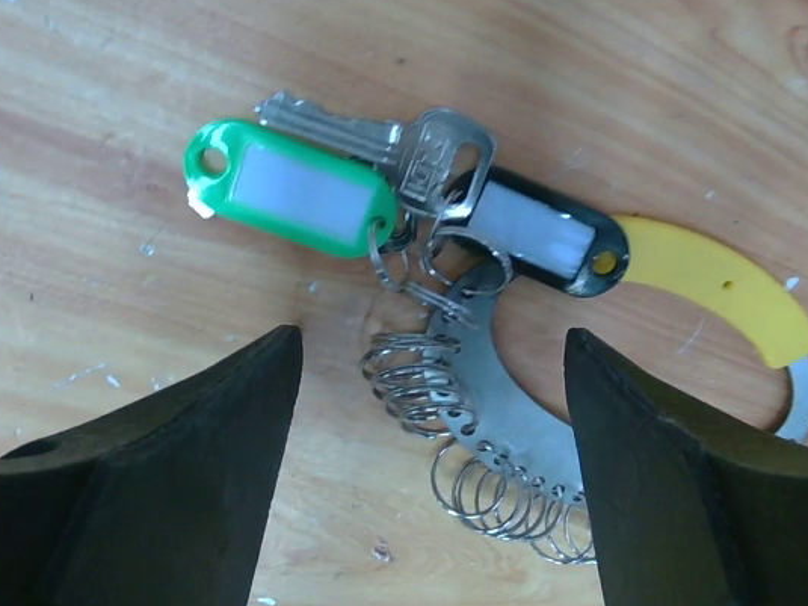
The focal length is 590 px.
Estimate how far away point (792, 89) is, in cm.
14.3
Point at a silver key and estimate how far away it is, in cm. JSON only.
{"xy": [416, 154], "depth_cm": 13.6}
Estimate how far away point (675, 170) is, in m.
0.148
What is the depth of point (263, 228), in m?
0.137
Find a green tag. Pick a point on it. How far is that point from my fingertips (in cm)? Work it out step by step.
Where the fingertips would meet: pixel (430, 343), depth: about 14.9 cm
Green tag: pixel (254, 177), depth: about 13.1 cm
Ahead = object depth - fingertip depth = 13.1 - 14.9 = -1.8 cm
Right of the fingertips: about -3.9 cm
Down from the fingertips: about -3.9 cm
Straight-line distance = sqrt(ahead^2 + right^2 + down^2) = sqrt((-1.8)^2 + (-3.9)^2 + (-3.9)^2) = 5.8 cm
